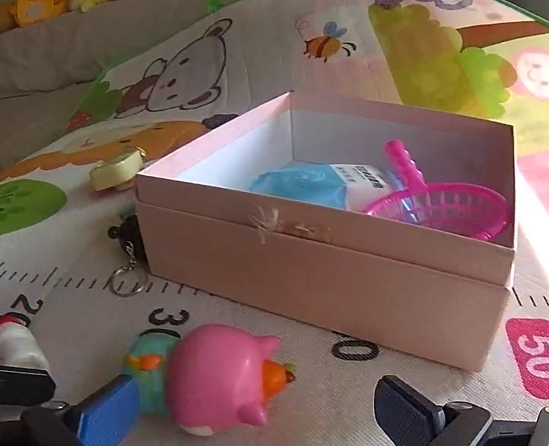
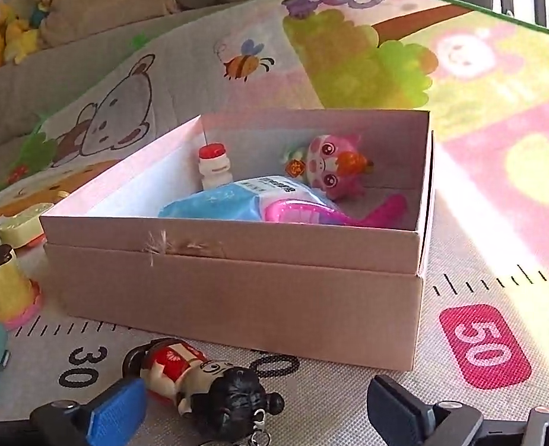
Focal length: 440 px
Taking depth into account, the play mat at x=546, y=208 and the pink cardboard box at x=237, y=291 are 0.233 metres apart.
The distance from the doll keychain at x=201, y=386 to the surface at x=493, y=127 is 0.363 metres.
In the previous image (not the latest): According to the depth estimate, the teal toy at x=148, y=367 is 0.166 metres from the camera.
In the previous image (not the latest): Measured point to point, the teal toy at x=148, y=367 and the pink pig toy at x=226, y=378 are 0.034 metres apart.
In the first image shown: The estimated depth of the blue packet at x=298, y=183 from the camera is 0.264 metres.
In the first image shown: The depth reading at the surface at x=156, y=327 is 0.228 metres.
